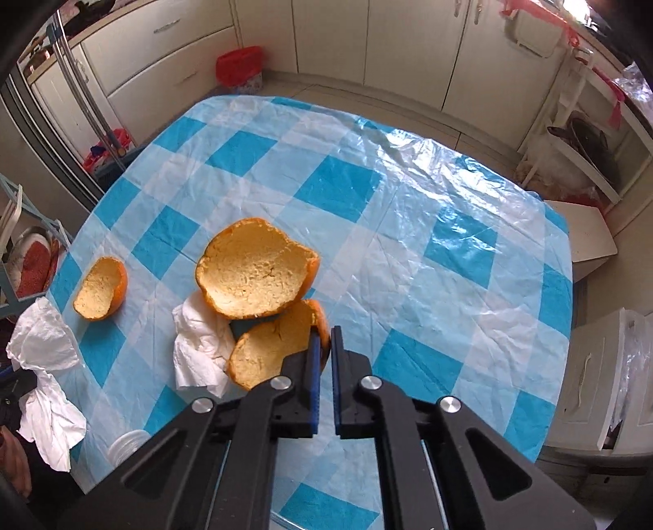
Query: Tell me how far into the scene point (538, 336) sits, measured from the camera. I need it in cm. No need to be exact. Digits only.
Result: 14
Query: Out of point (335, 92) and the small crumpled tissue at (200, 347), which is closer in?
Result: small crumpled tissue at (200, 347)
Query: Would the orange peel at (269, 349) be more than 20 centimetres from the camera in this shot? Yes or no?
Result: no
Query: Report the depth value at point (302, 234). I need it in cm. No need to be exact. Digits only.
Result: 18
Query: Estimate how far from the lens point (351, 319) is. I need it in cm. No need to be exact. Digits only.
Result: 15
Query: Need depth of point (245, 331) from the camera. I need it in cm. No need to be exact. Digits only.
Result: 15
